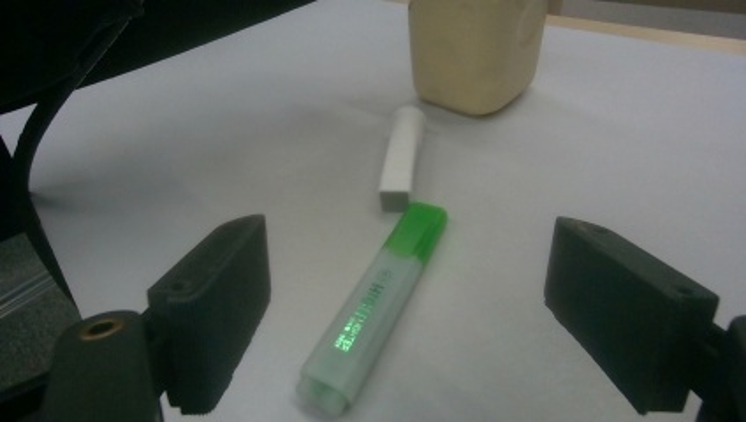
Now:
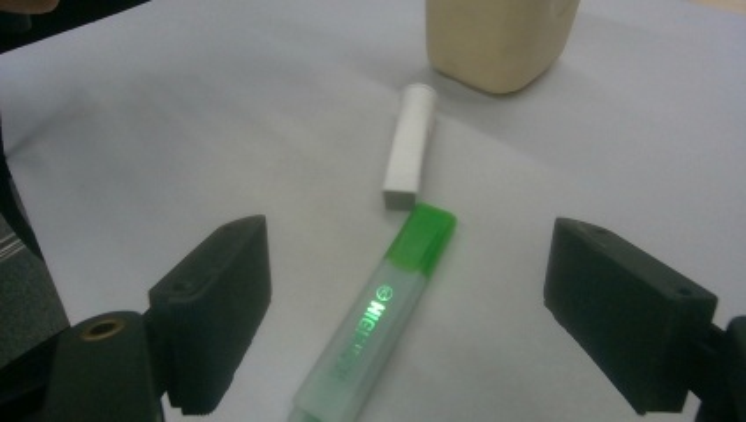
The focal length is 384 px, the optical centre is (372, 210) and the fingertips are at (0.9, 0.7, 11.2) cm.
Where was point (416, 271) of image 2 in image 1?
[412, 256]
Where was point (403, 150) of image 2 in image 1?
[396, 157]
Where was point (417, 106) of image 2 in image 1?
[407, 123]
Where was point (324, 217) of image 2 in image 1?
[324, 220]
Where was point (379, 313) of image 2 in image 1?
[379, 293]
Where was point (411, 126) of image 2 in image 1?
[402, 139]
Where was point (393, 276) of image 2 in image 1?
[391, 262]
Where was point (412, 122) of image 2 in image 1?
[403, 135]
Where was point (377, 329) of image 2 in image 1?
[377, 307]
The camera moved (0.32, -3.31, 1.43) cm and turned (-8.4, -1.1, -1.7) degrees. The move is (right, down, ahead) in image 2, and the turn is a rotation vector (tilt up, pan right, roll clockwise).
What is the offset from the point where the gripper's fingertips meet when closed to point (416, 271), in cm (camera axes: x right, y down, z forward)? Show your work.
Same point in image 1: (412, 256)
Lens distortion: small
Without the rotation = (412, 256) rotated by (8.4, 1.1, 1.7) degrees = (419, 201)
Disparity in y = 201 - 271 = -70 px
Pixels from centre = 201 - 210 = -9 px
Depth = (focal length · move down - pixels from centre · move ahead) / disparity = (384 · (-3.31) - (-9) · 1.43) / (-70) = (-1271.04 - (-12.87)) / (-70) = -1258.17 / (-70) = 18.0 cm
Right of the camera = (x - centre x) · depth / focal length = (416 - 372) · 18.0 / 384 = 2.1 cm
Down from the camera = (y - centre y) · depth / focal length = (271 - 210) · 18.0 / 384 = 2.9 cm
Offset = (right, down, depth) - fingertips = (2.1, 2.9, 18.0) - (0.9, 0.7, 11.2) = (1.2, 2.2, 6.8) cm
Is that point where the fingertips would close? no
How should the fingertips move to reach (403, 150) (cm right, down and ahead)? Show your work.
Same point in image 1: (396, 157)
Lens distortion: small
Without the rotation = (396, 157) rotated by (8.4, 1.1, 1.7) degrees = (407, 99)
Disparity in y = 99 - 150 = -51 px
Pixels from centre = 99 - 210 = -111 px
Depth = (focal length · move down - pixels from centre · move ahead) / disparity = (384 · (-3.31) - (-111) · 1.43) / (-51) = (-1271.04 - (-158.73)) / (-51) = -1112.31 / (-51) = 21.8 cm
Right of the camera = (x - centre x) · depth / focal length = (403 - 372) · 21.8 / 384 = 1.8 cm
Down from the camera = (y - centre y) · depth / focal length = (150 - 210) · 21.8 / 384 = -3.4 cm
Offset = (right, down, depth) - fingertips = (1.8, -3.4, 21.8) - (0.9, 0.7, 11.2) = (0.9, -4.1, 10.6) cm
Is that point where the fingertips would close? no
